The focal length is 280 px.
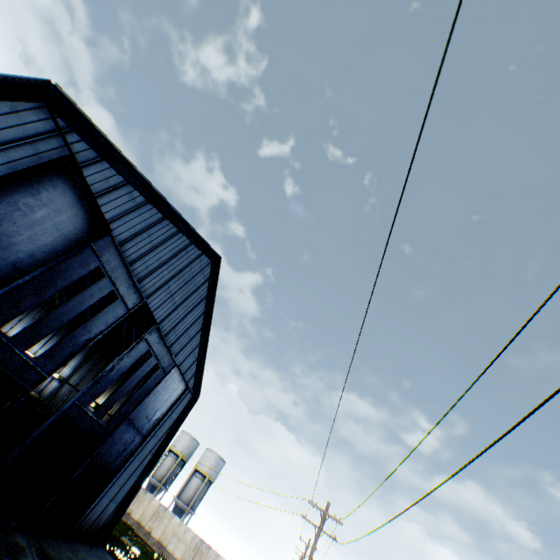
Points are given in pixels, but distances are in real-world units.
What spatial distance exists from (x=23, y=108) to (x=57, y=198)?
10.4 ft

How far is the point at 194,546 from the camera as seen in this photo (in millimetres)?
33812

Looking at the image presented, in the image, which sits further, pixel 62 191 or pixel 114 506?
pixel 114 506

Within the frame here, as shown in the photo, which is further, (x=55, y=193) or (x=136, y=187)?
(x=136, y=187)

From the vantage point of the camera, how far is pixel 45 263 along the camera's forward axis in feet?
38.2

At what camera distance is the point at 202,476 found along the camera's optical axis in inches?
1742

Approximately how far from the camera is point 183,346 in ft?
68.9

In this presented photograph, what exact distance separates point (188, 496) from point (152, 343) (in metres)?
38.3

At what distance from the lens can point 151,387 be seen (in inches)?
753

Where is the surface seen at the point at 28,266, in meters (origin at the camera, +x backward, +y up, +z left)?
(-11.12, 0.54, 9.99)

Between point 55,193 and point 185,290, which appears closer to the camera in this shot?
point 55,193

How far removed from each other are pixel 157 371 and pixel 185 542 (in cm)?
2995

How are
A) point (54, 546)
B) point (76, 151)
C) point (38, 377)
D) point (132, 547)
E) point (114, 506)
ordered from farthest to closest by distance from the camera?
point (132, 547) → point (114, 506) → point (54, 546) → point (38, 377) → point (76, 151)

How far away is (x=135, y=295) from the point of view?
15375mm

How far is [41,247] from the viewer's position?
11297 mm

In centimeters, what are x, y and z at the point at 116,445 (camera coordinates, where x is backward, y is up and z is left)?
(-1820, -1078, 1061)

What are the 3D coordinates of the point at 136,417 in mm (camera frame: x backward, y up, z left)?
(-19031, -9367, 9724)

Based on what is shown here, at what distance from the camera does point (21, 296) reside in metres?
10.7

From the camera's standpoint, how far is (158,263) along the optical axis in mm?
16312

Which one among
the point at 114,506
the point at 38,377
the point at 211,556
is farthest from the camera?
the point at 211,556

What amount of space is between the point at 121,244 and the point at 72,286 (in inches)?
892

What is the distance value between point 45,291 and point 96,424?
29.8 ft

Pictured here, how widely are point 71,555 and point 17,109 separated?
21490mm
